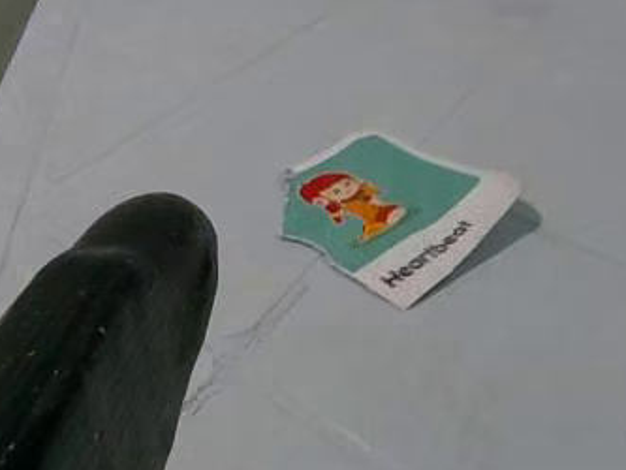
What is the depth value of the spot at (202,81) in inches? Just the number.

15.0

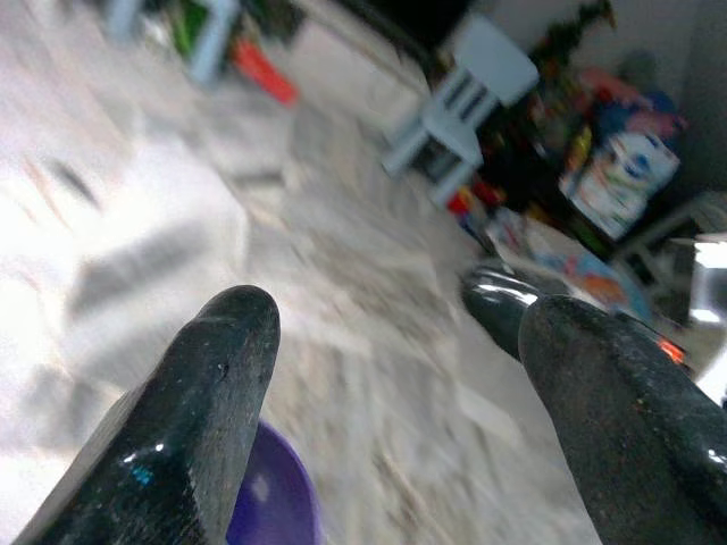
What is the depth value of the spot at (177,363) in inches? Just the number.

2.5

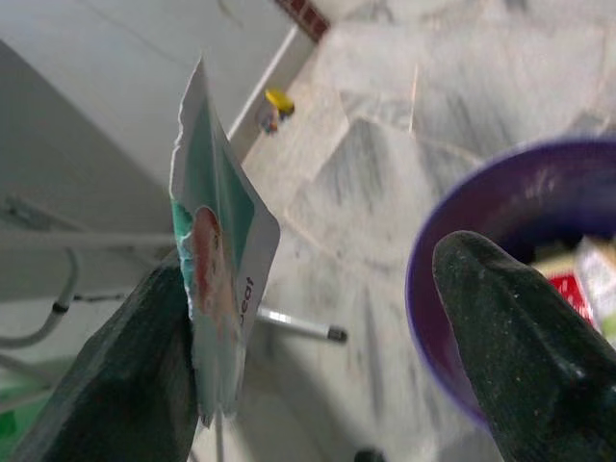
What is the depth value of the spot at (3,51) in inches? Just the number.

32.5

